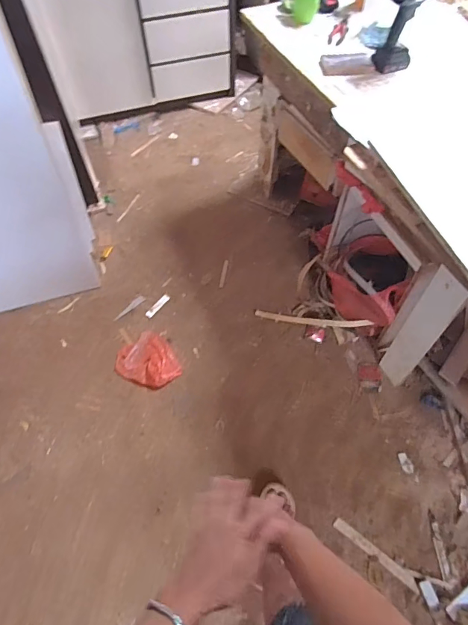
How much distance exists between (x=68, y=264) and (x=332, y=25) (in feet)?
4.750

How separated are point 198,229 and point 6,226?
2.862 feet

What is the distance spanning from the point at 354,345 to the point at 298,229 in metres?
0.728

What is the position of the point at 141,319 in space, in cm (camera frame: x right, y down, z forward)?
(-40.7, 3.0, 184.1)

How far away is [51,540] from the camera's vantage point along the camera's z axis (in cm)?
140.8

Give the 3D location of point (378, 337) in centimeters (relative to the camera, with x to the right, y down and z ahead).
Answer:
(57.2, 9.8, 164.0)

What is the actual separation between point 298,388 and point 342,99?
1.024 m

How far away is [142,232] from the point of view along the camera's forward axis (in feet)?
7.005

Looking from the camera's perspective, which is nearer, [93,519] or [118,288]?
[93,519]

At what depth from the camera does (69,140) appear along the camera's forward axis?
1799mm

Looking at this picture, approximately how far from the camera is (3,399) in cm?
166.1

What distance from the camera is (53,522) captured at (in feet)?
4.698

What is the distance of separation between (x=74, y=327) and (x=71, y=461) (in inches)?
22.43

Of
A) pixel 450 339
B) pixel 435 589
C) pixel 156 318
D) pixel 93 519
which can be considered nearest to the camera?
pixel 435 589

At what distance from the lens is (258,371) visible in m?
1.686

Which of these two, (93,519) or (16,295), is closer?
(93,519)

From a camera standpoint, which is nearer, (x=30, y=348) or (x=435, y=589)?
(x=435, y=589)

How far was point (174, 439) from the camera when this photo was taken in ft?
5.100

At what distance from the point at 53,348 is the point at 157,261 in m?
0.610

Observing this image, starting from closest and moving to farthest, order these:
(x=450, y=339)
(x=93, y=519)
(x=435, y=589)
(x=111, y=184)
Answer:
(x=435, y=589), (x=93, y=519), (x=450, y=339), (x=111, y=184)

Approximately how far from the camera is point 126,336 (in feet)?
5.871

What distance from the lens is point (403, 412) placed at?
1.577m

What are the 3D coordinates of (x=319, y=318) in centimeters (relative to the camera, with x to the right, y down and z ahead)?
(37.2, 2.3, 180.4)
